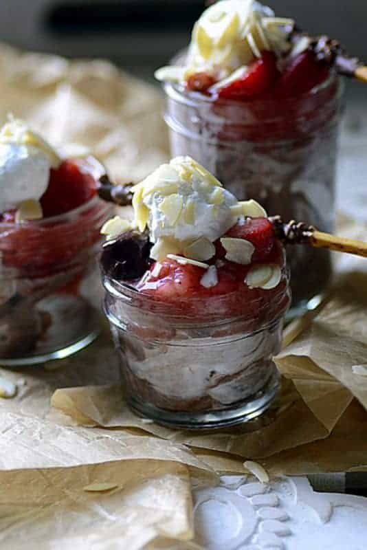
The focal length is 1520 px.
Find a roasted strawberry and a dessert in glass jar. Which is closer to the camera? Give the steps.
Roasted strawberry: pixel (253, 80), depth ~ 63.7 cm
Dessert in glass jar: pixel (195, 299), depth ~ 56.4 cm
Depths: 56.4 < 63.7
Answer: dessert in glass jar
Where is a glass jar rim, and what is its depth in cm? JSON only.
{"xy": [167, 307], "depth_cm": 56.8}
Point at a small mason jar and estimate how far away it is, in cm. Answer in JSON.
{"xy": [269, 160], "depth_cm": 64.8}
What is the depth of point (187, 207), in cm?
57.2
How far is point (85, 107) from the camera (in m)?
0.825
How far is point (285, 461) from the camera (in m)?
0.579
